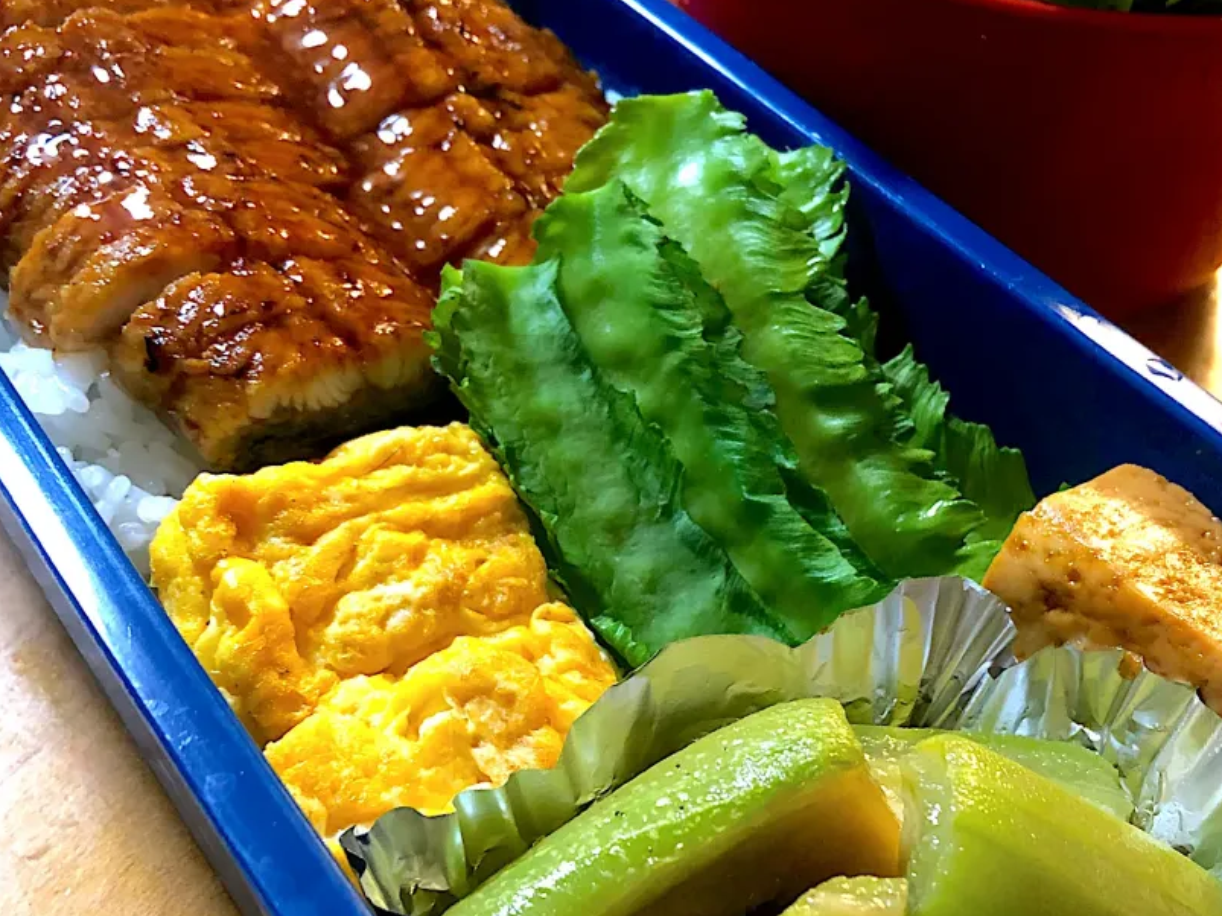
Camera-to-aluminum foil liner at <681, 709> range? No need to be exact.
Approximately 21 cm.
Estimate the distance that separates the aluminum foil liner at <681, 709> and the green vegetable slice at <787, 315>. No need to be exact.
That's roughly 6 cm.
